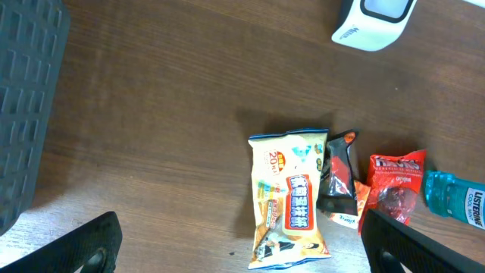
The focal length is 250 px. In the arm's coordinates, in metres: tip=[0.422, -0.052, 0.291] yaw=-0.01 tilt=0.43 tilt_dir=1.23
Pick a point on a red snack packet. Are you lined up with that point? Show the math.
Red snack packet: pixel (395, 177)
Going straight down, the gripper lands at: (215, 148)
Offset right in the picture ~ 0.291 m
Offset up in the picture ~ -0.046 m
Picture right, in the arm's axes = (cos(yaw), sin(yaw)) = (cos(-0.01), sin(-0.01)) = (1.000, -0.010)
Picture up, in the arm's axes = (-sin(yaw), cos(yaw)) = (0.010, 1.000)
Move = offset right * picture right + offset up * picture up = 0.291 * (1.000, -0.010) + (-0.046) * (0.010, 1.000) = (0.291, -0.049) m
New position = tip + move = (0.422, -0.052) + (0.291, -0.049) = (0.713, -0.101) m
Distance to move = sqrt(0.291**2 + (-0.049)**2) = 0.295 m
Lined up (within 0.02 m)? 0.295 >= 0.02, so no
